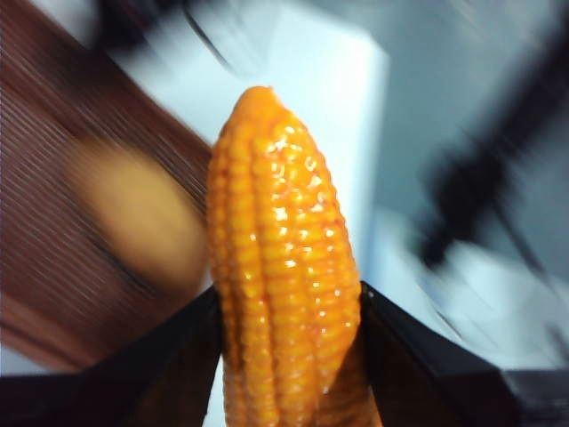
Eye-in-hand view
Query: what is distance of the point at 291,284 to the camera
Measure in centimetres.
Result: roughly 10.7 centimeters
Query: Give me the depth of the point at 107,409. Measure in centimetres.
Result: roughly 6.2 centimeters
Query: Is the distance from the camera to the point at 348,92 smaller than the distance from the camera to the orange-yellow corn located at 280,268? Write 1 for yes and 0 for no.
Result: 0
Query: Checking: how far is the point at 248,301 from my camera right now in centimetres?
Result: roughly 10.9 centimeters
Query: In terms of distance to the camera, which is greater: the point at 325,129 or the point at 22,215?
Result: the point at 325,129
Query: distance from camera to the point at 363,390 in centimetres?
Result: roughly 11.2 centimeters
